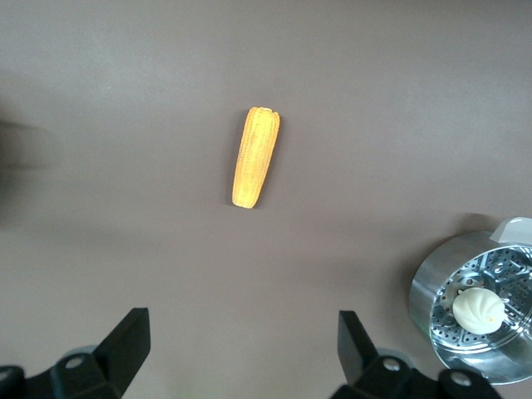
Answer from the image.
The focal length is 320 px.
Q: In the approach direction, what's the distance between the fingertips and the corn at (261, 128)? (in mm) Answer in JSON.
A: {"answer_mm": 322}
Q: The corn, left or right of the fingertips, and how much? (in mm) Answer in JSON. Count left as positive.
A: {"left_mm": -4}
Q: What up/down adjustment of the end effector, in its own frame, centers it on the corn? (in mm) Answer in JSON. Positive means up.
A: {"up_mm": 129}
